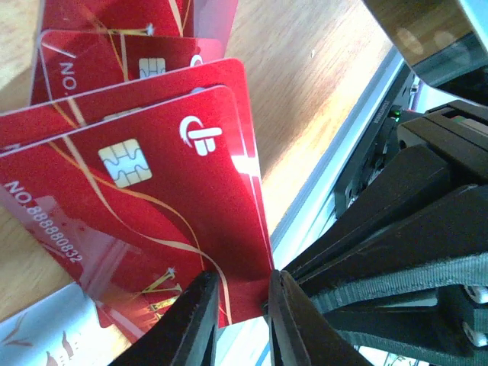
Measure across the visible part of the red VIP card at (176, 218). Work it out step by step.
Real size ~ 5.1 cm
Edges: (53, 256), (250, 197)
Apparent size = sqrt((250 - 53)**2 + (256 - 197)**2) = 206 px
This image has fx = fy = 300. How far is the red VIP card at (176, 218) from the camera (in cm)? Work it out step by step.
Distance = focal length * real size / apparent size = 300 * 5.1 / 206 = 7.4 cm
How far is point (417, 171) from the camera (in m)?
0.097
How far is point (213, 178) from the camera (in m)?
0.076
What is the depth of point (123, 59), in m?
0.069
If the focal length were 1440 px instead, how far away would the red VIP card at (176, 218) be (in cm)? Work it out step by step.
Distance = focal length * real size / apparent size = 1440 * 5.1 / 206 = 35.7 cm
